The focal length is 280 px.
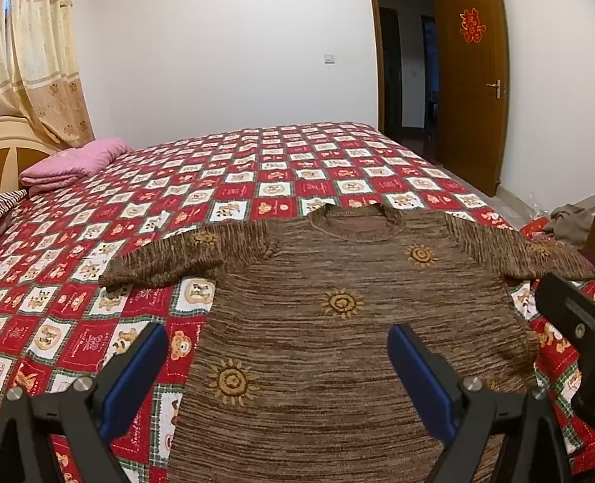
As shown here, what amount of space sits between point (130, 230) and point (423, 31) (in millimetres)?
4644

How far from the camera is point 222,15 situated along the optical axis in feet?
5.199

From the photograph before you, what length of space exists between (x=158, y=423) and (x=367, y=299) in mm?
272

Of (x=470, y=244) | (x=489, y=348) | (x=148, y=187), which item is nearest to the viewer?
(x=489, y=348)

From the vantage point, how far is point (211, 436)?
0.197 metres

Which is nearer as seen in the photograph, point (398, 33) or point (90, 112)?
point (90, 112)

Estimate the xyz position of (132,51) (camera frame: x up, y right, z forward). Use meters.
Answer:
(1.504, -1.239, 1.506)

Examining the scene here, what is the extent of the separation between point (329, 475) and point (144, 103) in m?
2.408

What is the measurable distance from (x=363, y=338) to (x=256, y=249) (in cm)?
21.5

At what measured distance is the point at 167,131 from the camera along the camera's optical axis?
77.49 inches

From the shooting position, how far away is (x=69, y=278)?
383 mm

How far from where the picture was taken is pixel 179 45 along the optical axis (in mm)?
1633

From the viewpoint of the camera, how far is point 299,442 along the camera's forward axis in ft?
0.637

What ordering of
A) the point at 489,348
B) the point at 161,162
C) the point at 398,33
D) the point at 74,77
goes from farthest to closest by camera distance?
1. the point at 398,33
2. the point at 74,77
3. the point at 161,162
4. the point at 489,348

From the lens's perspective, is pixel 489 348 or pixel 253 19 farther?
pixel 253 19

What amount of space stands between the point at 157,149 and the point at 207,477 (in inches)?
58.71

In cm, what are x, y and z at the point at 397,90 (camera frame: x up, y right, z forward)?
(219.7, 149.2, 345.1)

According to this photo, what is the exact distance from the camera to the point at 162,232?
20.04 inches

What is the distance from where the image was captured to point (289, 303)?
13.02 inches

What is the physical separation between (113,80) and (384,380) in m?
2.445

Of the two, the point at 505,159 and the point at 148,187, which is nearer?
the point at 148,187

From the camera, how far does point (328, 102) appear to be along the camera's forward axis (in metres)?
2.137

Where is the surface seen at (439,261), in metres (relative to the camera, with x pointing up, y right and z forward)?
(-0.027, 0.210, 0.372)
